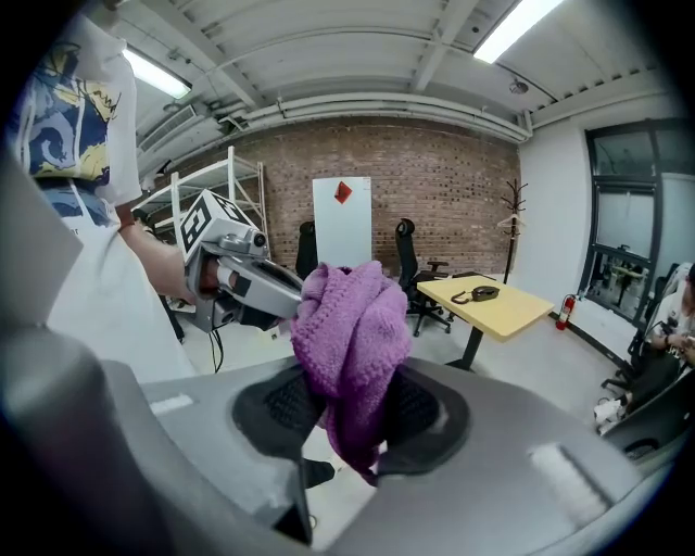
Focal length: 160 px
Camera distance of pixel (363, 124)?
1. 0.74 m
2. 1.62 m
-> 2
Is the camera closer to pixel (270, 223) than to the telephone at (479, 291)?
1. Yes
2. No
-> 2
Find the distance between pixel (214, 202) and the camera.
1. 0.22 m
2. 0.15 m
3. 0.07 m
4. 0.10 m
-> 2
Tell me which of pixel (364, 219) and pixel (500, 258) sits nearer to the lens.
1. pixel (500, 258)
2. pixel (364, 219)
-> 2
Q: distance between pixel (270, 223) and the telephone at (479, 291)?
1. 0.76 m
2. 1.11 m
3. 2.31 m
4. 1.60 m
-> 3
